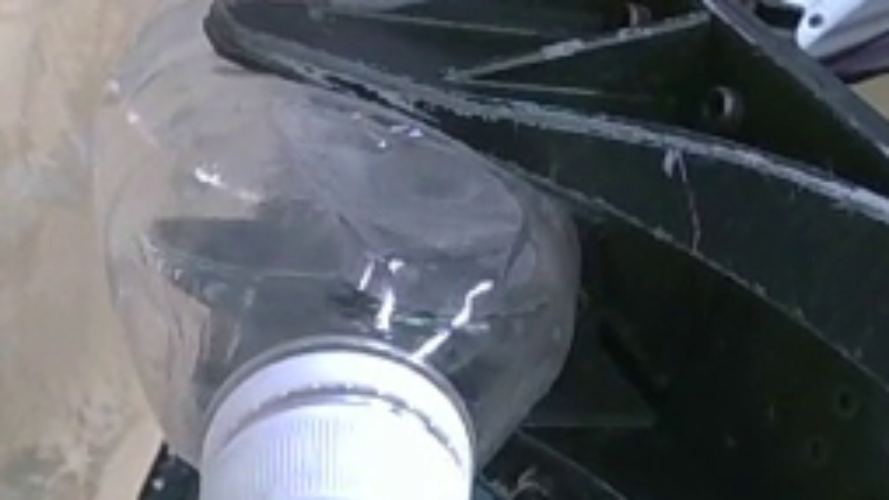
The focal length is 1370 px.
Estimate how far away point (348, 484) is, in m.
0.132
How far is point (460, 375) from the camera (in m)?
0.180
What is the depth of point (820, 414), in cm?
20.6
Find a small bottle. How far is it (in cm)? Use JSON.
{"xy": [348, 298], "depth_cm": 17.6}
